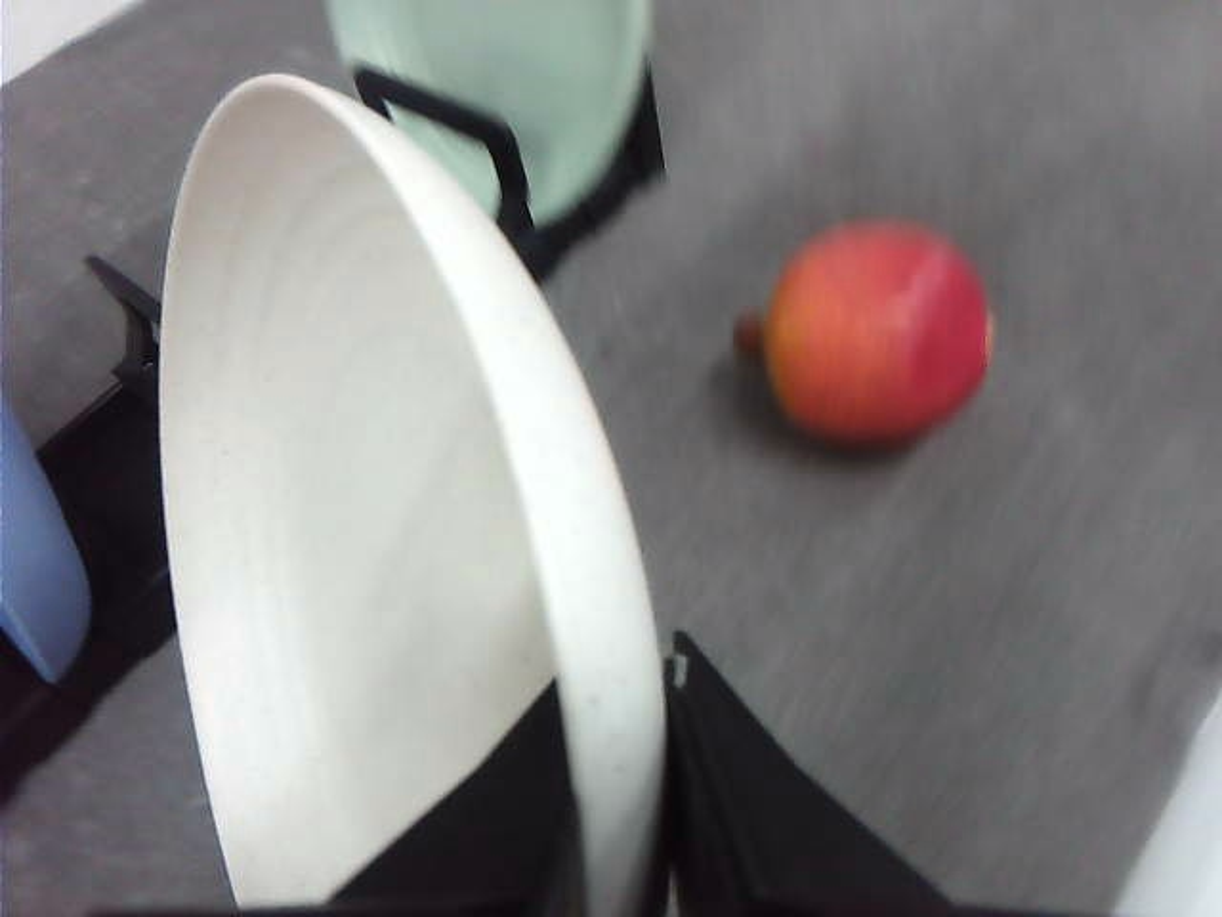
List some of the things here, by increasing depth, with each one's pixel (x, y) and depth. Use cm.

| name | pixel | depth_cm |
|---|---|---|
| white object | [398, 511] | 18.9 |
| red pomegranate | [877, 333] | 29.0 |

